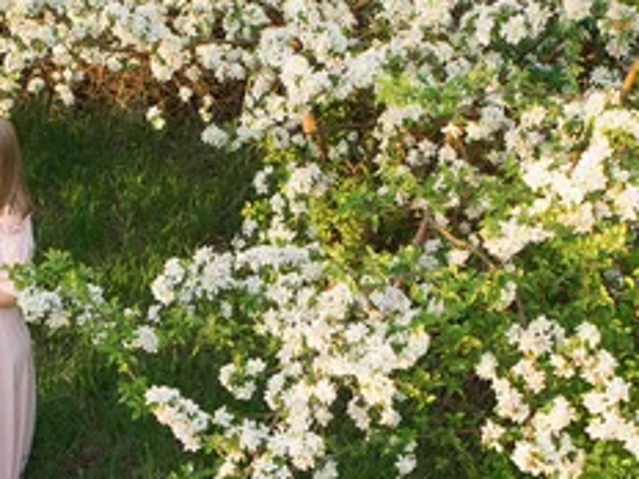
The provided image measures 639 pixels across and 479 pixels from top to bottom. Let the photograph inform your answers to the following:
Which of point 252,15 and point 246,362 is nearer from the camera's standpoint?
point 246,362

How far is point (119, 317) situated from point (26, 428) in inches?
43.8

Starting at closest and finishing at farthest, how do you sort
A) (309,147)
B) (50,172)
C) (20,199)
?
(20,199), (309,147), (50,172)

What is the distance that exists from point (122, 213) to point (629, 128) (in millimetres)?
3933

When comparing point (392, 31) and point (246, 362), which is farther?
point (392, 31)

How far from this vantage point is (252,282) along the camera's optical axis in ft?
12.6

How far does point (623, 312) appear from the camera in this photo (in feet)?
12.0

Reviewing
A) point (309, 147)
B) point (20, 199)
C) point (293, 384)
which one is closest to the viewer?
point (293, 384)

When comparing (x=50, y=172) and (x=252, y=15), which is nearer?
(x=252, y=15)

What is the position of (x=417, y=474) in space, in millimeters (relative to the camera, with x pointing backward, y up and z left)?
(-4976, -1071, -443)

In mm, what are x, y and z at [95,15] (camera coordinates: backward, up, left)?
(-4769, 954, 962)

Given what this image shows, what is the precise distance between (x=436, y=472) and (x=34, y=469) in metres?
1.85

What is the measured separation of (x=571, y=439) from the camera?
3501 millimetres

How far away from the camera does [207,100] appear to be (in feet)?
17.9

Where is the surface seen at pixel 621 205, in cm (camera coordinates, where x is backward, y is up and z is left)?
(-310, 9, -83)

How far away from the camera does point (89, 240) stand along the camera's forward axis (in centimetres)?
625

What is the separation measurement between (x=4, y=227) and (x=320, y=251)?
1.26 metres

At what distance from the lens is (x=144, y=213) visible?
6573mm

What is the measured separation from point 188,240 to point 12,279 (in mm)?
2766

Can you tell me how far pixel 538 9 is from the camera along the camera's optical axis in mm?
4004

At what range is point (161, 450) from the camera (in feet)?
16.6

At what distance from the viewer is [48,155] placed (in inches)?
268

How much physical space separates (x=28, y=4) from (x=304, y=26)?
116 centimetres
